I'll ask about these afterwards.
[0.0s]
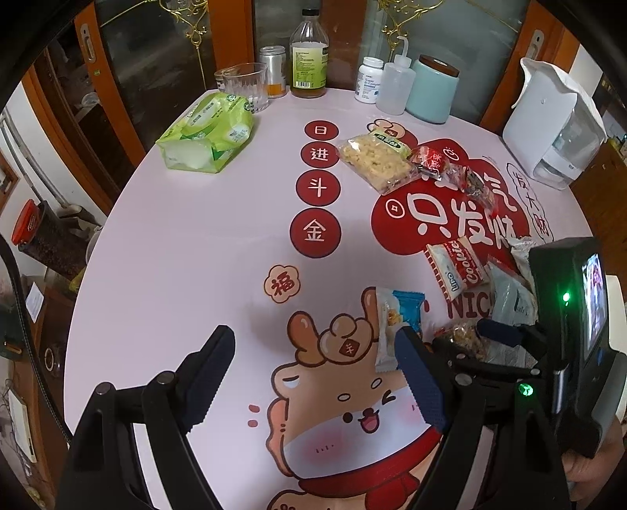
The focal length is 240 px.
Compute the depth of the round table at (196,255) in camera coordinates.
241 millimetres
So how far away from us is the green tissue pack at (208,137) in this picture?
278 millimetres
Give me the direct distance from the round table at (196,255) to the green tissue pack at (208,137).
171 millimetres
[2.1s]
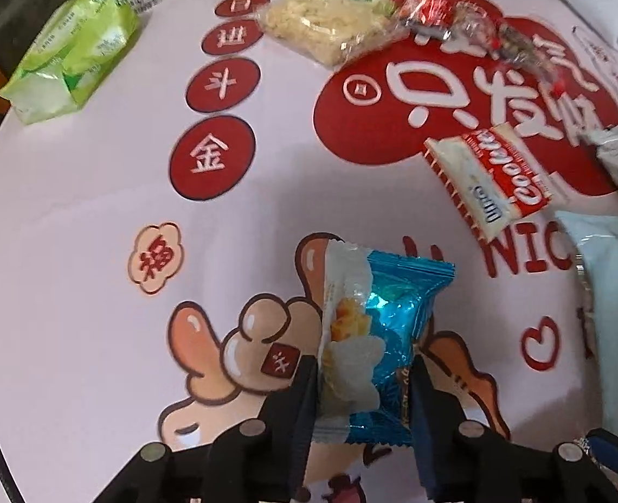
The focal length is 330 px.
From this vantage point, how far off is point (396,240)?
167 millimetres
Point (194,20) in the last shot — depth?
258 millimetres
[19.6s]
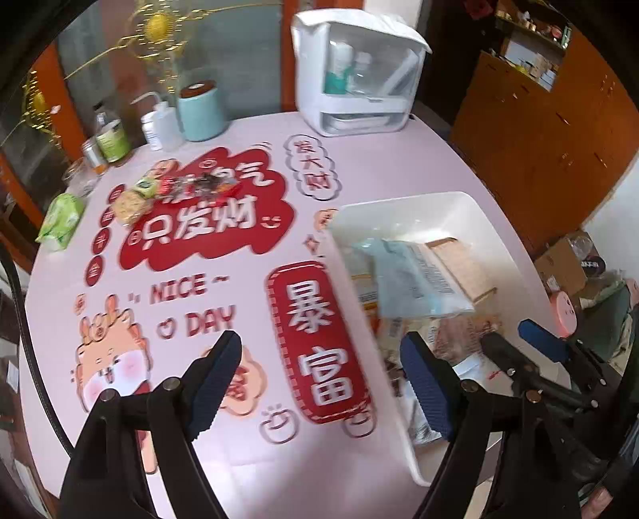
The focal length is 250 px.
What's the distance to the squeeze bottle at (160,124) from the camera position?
401 millimetres
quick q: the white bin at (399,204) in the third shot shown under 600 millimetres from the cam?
yep
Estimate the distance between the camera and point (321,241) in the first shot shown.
255 millimetres
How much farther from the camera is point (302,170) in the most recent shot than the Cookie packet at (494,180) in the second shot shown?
278 millimetres
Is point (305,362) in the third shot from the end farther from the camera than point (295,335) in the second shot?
yep
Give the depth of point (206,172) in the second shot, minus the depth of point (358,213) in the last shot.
-110 millimetres
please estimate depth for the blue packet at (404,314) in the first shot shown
207 millimetres
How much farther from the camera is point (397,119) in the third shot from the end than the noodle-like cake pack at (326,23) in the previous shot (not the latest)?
189 millimetres
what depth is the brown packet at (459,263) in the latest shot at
328 millimetres
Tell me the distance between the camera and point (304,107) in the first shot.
384 millimetres
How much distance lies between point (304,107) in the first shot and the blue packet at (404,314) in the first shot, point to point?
397 millimetres
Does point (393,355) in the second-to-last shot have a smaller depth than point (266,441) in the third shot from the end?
yep
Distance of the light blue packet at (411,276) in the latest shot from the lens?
272 millimetres
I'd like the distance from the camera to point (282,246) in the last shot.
354 millimetres
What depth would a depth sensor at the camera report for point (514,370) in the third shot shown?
109 millimetres
